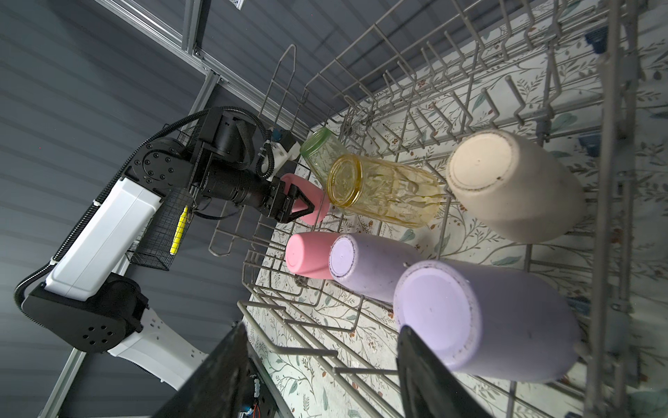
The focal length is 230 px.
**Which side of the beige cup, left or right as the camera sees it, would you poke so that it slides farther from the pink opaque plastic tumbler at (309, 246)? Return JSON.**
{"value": "left"}

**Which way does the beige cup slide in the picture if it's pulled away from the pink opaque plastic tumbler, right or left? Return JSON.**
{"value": "right"}

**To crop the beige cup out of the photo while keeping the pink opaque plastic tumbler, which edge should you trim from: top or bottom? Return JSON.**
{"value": "top"}

